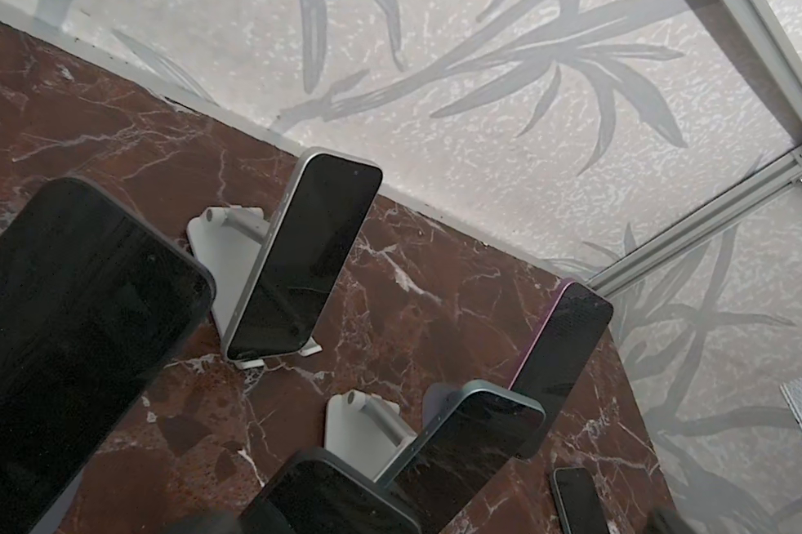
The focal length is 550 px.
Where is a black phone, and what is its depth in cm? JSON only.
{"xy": [316, 224], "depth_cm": 35.6}
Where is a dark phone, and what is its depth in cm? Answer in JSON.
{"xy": [577, 319], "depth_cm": 45.4}
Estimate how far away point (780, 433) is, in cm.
71.6
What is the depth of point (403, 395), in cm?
48.5
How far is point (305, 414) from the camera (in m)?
0.41
